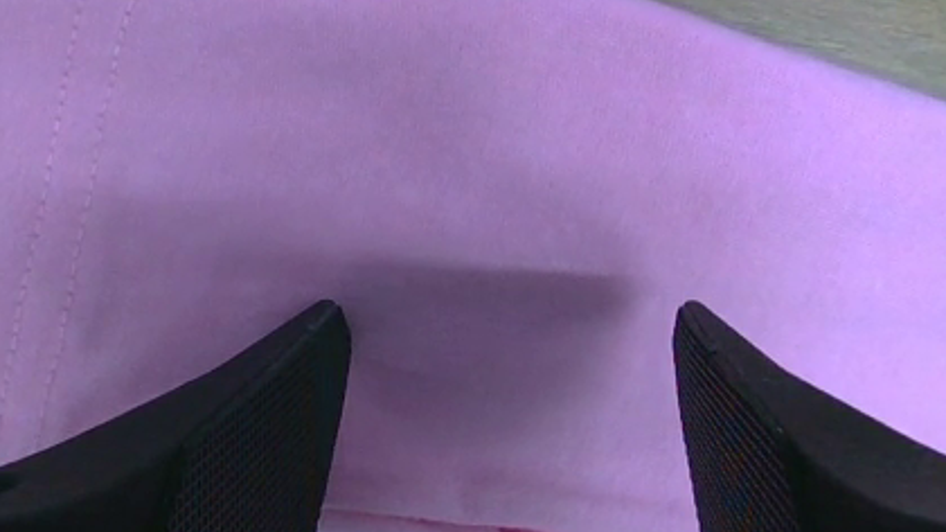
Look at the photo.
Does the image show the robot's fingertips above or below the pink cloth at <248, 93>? below
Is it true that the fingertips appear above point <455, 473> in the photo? yes
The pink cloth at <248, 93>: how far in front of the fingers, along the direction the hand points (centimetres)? about 2.5 centimetres
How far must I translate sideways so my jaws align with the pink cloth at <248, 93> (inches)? left by 1.6 inches
